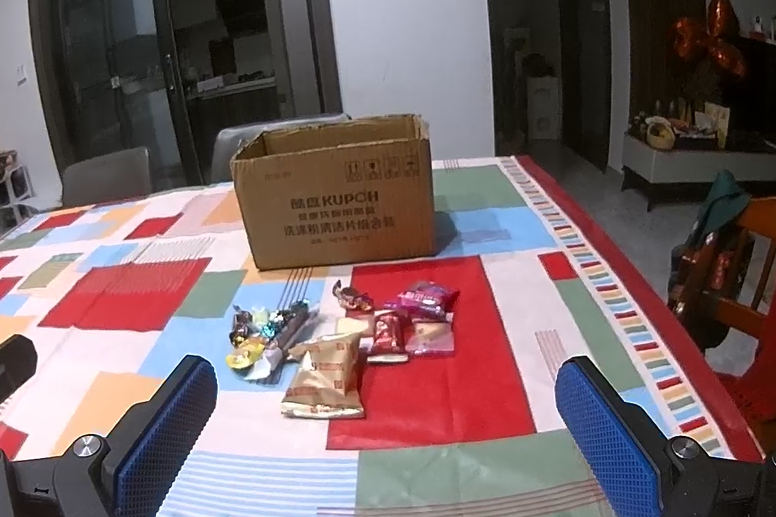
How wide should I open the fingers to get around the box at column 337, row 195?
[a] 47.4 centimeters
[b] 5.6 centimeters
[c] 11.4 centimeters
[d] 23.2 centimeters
[d] 23.2 centimeters
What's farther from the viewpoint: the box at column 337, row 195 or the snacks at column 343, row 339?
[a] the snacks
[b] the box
[b] the box
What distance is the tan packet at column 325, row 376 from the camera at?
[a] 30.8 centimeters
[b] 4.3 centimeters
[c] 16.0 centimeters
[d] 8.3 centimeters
[a] 30.8 centimeters
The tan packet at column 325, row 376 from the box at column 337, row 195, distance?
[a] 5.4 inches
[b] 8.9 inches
[b] 8.9 inches
